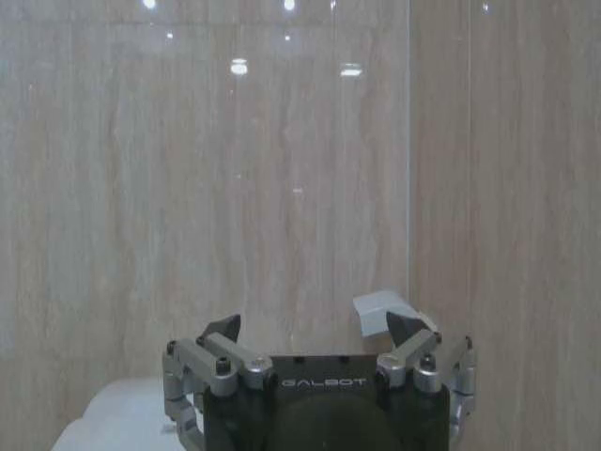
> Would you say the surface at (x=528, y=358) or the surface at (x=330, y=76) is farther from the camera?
the surface at (x=330, y=76)
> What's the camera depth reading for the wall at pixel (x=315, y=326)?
about 71.5 cm
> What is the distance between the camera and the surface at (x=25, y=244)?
about 69.6 cm
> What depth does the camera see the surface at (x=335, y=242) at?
about 71.5 cm
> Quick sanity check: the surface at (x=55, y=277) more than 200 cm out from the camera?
nope
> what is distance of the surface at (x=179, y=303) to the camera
about 70.4 cm
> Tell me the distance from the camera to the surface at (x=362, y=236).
about 71.6 cm
